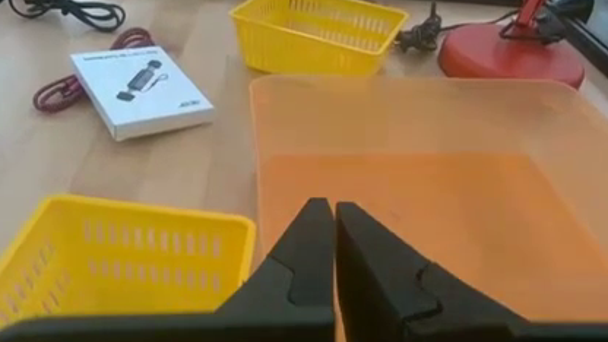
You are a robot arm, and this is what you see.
closer to camera: pixel <89, 27> or pixel <456, 98>?
=> Pixel <456, 98>, it seems.
closer to camera: pixel <94, 272> or pixel <443, 158>?
=> Pixel <94, 272>, it seems.
closer to camera: pixel <252, 236> or pixel <544, 48>?
=> Pixel <252, 236>, it seems.
Quick sanity check: pixel <48, 234> more than 50 centimetres out from the camera? Reply YES or NO.
=> NO
How long would a straight line from pixel <94, 272> to pixel <252, 236> be? Round it.
=> That's roughly 10 centimetres.
